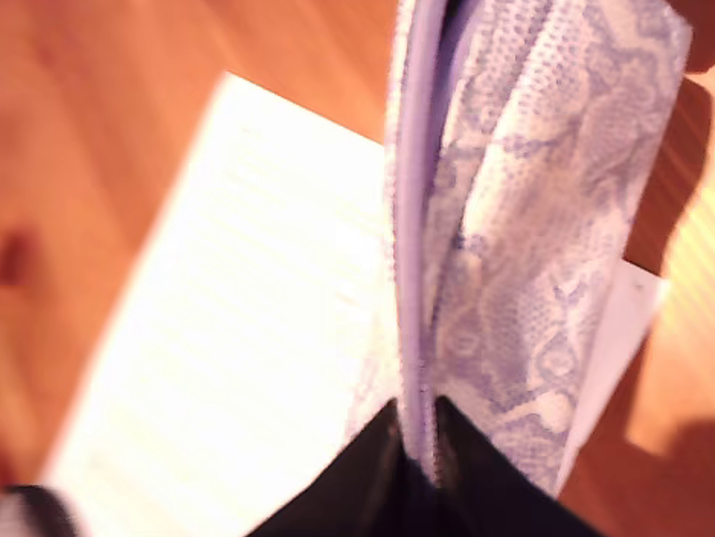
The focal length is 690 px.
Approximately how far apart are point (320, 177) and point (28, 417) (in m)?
0.199

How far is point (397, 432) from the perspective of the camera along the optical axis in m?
0.113

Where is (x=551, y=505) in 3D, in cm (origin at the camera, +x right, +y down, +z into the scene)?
(2.5, 3.1, 8.8)

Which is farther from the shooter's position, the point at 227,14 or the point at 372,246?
the point at 227,14

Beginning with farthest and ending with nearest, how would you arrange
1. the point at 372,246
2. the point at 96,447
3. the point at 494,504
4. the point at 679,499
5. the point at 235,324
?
the point at 96,447 > the point at 235,324 > the point at 372,246 > the point at 679,499 > the point at 494,504

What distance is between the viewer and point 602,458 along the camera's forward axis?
22.9 cm

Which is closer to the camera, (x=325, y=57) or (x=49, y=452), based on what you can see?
(x=325, y=57)

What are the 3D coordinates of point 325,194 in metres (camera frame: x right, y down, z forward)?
(-0.013, -0.031, 0.288)

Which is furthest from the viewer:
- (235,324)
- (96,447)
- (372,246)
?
(96,447)

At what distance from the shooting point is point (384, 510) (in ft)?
0.319

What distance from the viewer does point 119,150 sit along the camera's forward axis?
1.125ft

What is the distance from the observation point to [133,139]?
34.0 centimetres

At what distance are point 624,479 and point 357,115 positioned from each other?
0.170m

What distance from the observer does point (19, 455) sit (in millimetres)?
358

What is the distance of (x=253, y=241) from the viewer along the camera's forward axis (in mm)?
302

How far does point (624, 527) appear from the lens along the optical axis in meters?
0.225

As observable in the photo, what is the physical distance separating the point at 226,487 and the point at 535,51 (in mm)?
232

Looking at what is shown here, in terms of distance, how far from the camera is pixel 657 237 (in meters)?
0.226

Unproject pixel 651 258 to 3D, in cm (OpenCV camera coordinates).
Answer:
(9.9, -0.3, 22.7)

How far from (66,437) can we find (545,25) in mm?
305

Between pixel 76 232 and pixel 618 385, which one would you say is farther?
pixel 76 232

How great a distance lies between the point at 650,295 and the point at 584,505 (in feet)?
0.245
